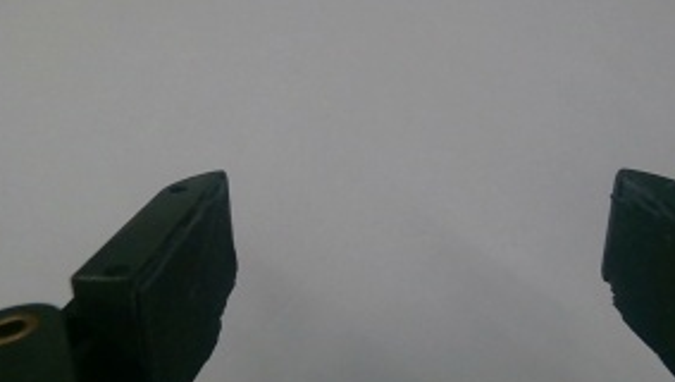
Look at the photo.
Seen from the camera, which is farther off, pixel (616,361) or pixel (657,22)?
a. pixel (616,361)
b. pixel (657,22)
b
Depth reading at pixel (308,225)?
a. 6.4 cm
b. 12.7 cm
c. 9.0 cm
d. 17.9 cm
d
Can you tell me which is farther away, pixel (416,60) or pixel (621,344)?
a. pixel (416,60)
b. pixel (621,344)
a
